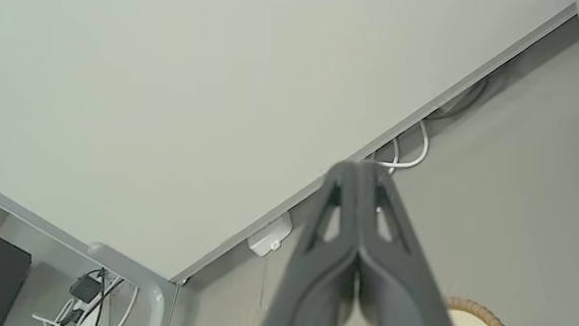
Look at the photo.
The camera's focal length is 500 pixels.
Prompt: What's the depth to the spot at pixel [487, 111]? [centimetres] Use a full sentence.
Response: Seen from the camera, the spot at pixel [487, 111] lies at a depth of 80 centimetres.

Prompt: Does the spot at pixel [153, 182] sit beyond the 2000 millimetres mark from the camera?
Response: no

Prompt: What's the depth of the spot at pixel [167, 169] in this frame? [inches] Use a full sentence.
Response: The camera sees the spot at pixel [167, 169] at a depth of 35 inches.

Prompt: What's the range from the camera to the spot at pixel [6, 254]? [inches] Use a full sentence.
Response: Along the camera's viewing axis, the spot at pixel [6, 254] is 86 inches out.

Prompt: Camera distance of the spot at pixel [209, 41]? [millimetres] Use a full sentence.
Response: Relative to the camera, the spot at pixel [209, 41] sits at a depth of 735 millimetres.

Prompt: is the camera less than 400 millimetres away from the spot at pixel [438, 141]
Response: no

